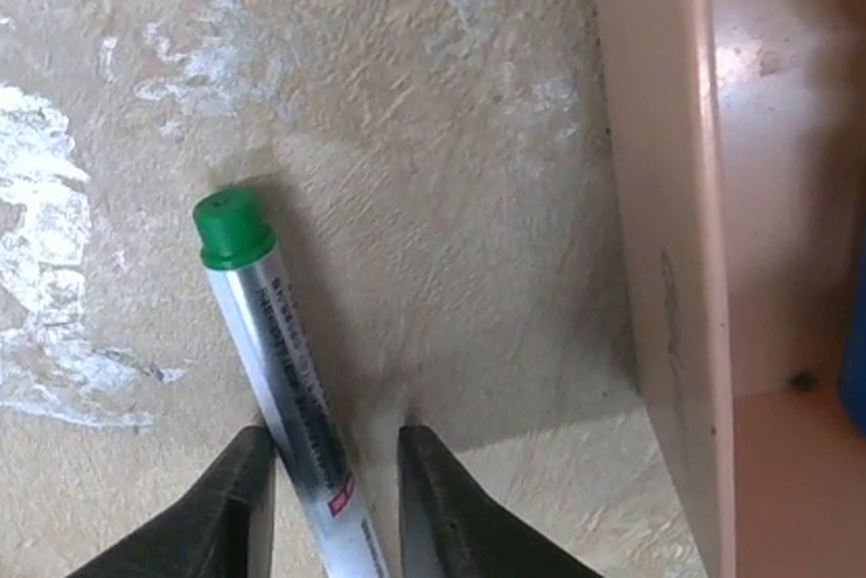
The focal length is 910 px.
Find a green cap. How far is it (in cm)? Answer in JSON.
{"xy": [233, 227], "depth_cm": 12.2}
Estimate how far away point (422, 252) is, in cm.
13.0
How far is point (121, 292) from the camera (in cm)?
13.6
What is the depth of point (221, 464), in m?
0.121
